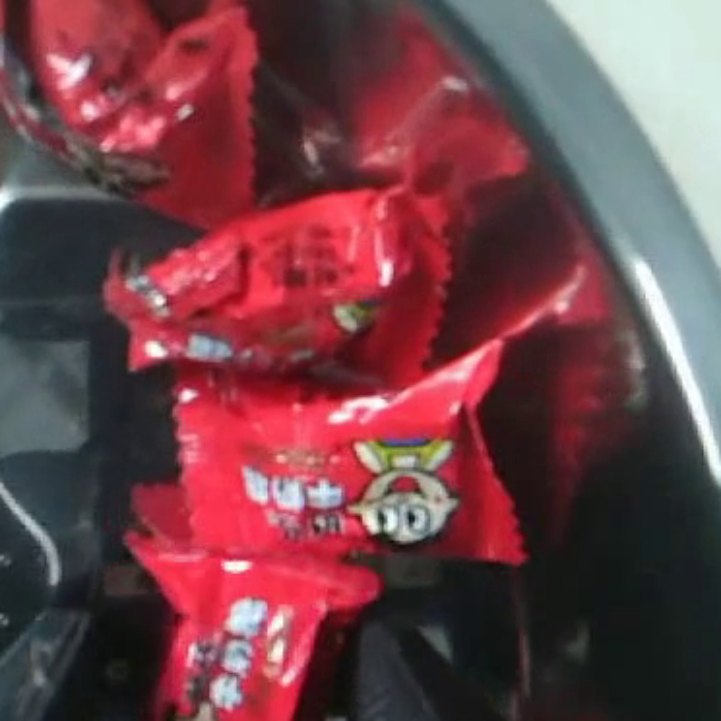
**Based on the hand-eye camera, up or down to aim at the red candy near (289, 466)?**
Shift up, then it points at the red candy near (289, 466).

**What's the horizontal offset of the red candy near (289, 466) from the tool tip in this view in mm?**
From here, 7 millimeters right.

